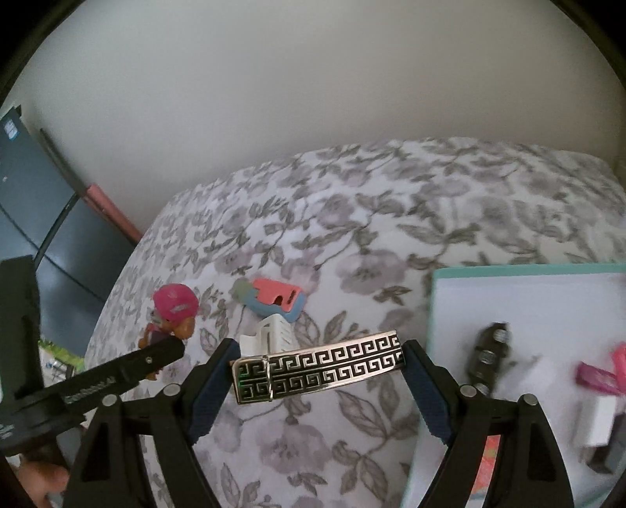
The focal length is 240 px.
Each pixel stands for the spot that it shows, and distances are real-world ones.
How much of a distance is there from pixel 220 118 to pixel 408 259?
0.566 metres

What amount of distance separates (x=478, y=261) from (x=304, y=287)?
19.6 cm

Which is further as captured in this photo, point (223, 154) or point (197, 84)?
point (223, 154)

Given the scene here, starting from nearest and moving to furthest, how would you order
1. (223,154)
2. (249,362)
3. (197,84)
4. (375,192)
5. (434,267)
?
(249,362)
(434,267)
(375,192)
(197,84)
(223,154)

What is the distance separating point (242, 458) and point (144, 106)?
90.9cm

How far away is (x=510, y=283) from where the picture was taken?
0.567ft

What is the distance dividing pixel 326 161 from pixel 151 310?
0.452 m

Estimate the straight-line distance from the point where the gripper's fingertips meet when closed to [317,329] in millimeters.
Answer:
114

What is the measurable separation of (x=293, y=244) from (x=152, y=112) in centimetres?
69.3

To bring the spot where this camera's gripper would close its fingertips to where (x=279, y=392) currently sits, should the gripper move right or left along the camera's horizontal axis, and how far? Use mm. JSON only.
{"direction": "left", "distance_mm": 17}

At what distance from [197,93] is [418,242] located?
2.024 ft

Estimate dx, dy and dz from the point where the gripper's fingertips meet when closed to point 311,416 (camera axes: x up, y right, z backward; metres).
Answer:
(-0.093, -0.007, -0.064)

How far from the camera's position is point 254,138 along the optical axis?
508mm

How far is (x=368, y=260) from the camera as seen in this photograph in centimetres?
26.2

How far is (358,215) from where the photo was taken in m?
0.305

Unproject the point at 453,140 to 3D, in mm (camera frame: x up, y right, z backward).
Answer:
(235, 237, -322)

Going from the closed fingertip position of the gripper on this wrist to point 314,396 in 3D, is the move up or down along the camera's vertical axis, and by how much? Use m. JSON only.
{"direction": "down", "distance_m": 0.076}

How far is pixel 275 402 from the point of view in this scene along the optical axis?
0.213 meters

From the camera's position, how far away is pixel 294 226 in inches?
13.22

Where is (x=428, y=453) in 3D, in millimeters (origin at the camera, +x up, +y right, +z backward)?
(-141, 87, -136)

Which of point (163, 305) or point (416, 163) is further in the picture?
point (416, 163)

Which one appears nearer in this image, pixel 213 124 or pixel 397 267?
pixel 397 267

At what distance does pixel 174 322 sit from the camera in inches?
5.83

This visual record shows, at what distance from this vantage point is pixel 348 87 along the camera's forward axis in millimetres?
347

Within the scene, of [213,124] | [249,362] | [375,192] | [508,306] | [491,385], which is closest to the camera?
[249,362]

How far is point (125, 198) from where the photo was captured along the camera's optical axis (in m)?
0.988

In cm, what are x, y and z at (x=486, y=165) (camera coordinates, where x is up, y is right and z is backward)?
(16.3, 25.1, -26.4)
